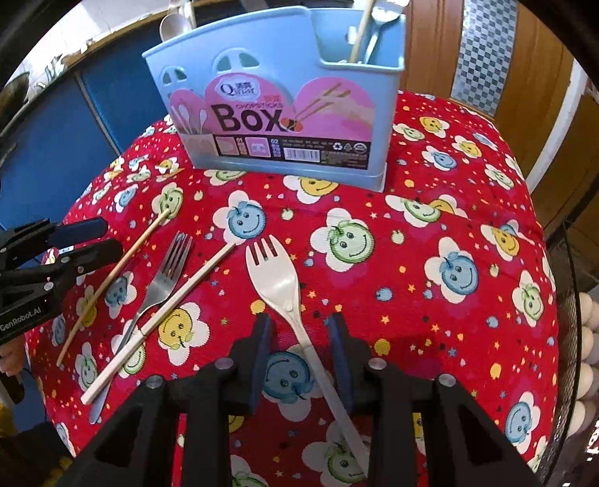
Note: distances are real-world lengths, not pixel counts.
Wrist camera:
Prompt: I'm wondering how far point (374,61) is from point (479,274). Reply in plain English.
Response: Close to 0.166 m.

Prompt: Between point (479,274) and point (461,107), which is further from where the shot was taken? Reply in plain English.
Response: Point (461,107) is deeper.

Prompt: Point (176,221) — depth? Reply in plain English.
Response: Approximately 0.172 m.

